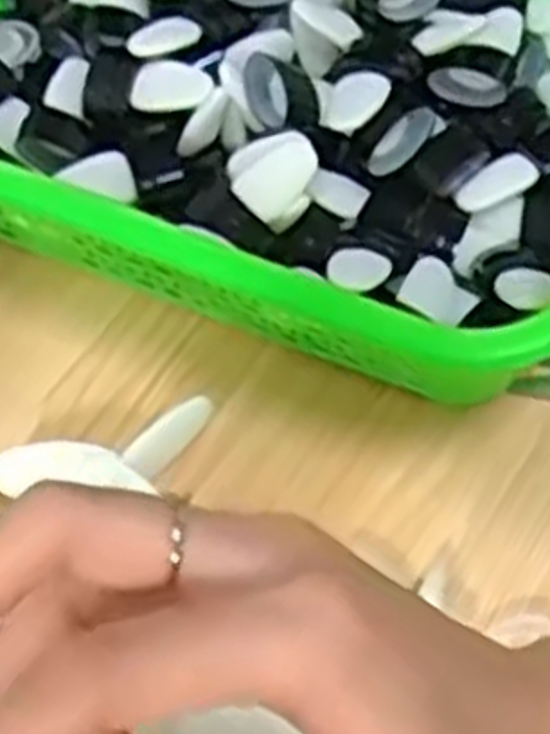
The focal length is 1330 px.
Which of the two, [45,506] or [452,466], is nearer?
[45,506]

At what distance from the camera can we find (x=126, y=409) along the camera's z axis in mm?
508

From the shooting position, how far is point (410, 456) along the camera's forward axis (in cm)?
47.7

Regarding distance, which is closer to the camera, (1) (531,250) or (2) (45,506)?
(2) (45,506)

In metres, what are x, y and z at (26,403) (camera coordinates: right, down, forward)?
(-0.096, 0.014, 0.516)

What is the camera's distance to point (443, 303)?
0.51 m

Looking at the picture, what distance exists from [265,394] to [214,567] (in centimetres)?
25.2

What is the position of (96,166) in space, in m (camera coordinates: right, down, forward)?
(-0.067, -0.075, 0.504)

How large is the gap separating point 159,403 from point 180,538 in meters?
0.26

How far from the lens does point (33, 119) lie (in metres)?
0.53

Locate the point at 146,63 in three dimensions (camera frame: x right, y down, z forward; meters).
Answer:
(-0.051, -0.121, 0.538)

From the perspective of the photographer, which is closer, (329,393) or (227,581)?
(227,581)

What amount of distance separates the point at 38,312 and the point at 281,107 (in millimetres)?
127

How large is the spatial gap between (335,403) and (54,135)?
0.513 feet

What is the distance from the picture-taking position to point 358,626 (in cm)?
23.8

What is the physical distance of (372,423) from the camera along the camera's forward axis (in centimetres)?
49.1

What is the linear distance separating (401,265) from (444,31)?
11.5 cm

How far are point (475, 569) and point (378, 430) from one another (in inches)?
2.64

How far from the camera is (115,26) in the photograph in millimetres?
558

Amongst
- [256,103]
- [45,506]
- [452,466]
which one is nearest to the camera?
[45,506]

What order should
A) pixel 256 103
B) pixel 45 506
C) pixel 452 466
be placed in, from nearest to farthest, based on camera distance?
pixel 45 506 → pixel 452 466 → pixel 256 103

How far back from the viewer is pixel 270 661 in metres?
0.23

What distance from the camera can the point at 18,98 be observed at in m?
0.55
